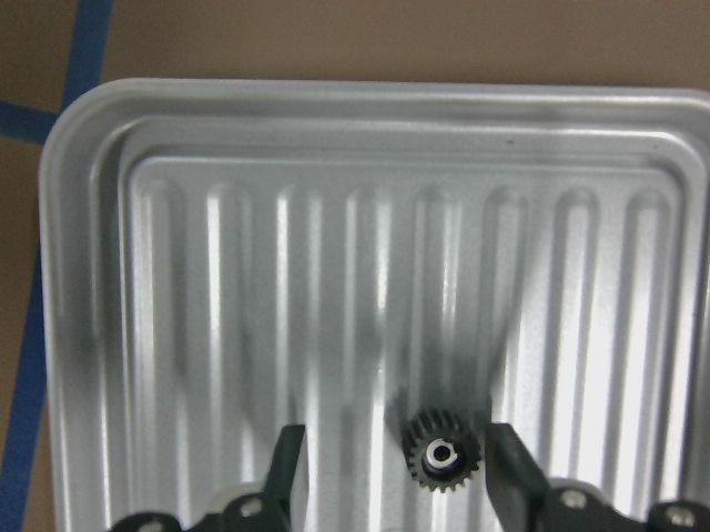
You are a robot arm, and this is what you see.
Depth estimate for the ribbed metal tray located at (68, 143), please. A rough figure will do. 139 mm.
Depth estimate for point (536, 215), please. A rough figure will do. 149 mm.
Depth estimate for point (104, 365), please. A rough figure will do. 155 mm.
Depth estimate for point (610, 381), please. A rough figure will do. 155 mm.
